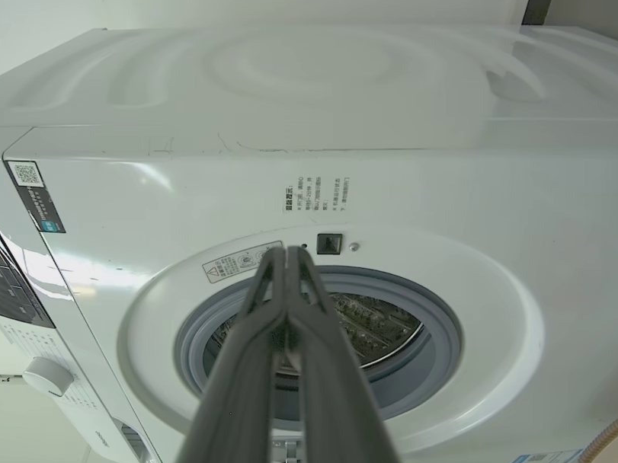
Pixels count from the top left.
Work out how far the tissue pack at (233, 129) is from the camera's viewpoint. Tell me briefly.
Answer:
I don't see any tissue pack in this image.
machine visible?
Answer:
yes
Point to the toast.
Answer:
I can't spot any toast.
